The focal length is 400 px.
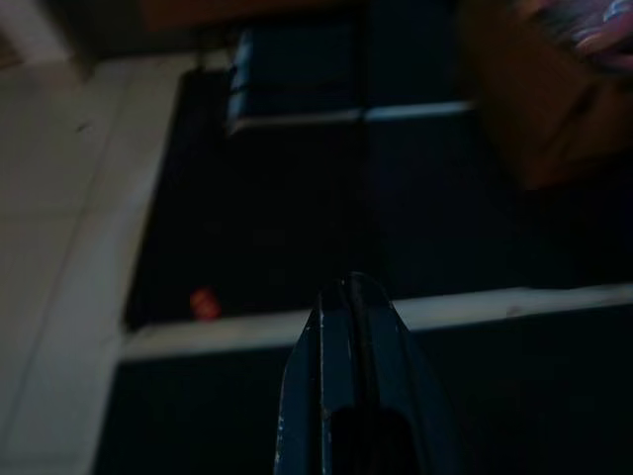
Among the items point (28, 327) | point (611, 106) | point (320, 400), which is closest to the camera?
point (320, 400)

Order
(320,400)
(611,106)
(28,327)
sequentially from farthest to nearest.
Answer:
(28,327) → (611,106) → (320,400)

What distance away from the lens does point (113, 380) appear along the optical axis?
777 millimetres

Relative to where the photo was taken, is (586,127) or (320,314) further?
(586,127)

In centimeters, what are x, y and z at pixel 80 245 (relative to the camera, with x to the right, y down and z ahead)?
(-56.2, 3.4, 96.2)

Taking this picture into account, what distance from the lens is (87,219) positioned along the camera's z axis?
39.63 inches

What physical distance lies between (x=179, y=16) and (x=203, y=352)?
2.054 feet

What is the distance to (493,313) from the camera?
2.584ft

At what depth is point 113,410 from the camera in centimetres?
74.7

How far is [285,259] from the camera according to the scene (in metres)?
0.886

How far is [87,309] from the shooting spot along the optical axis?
2.851 ft

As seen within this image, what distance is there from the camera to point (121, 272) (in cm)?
91.0

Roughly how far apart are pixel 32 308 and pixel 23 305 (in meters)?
0.025

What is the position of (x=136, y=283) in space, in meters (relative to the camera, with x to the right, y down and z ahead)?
(-0.392, 0.114, 0.884)

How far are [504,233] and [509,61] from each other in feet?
1.184

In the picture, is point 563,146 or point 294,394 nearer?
point 294,394

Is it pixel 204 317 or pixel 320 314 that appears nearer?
pixel 320 314

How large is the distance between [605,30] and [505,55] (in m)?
0.180

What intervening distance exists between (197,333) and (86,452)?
0.270 m

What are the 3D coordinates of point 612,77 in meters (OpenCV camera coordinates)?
(0.499, -0.258, 0.675)

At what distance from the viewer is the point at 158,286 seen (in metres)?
0.875

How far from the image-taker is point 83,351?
32.35 inches

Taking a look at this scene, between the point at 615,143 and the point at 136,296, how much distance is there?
1024 mm
